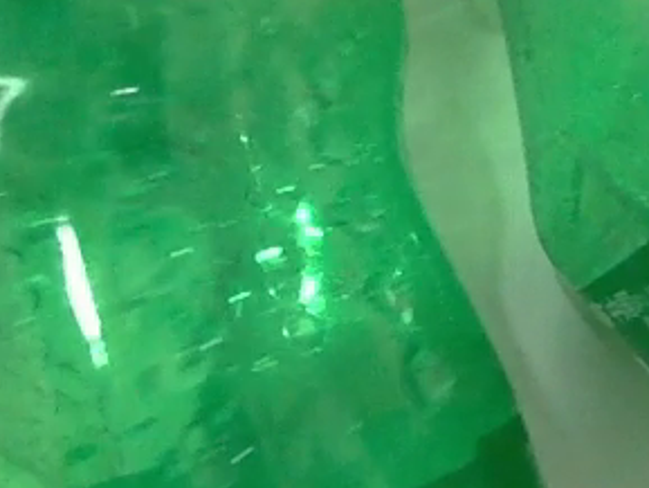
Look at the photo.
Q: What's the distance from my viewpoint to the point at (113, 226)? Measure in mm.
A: 70 millimeters.
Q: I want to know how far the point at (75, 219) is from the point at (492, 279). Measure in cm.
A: 6.8 centimeters.
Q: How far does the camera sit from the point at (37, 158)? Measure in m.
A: 0.072 meters.
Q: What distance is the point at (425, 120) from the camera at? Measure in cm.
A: 12.5 centimeters.
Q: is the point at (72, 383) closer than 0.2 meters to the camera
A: Yep.
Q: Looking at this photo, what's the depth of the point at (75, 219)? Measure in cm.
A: 7.0 centimeters.
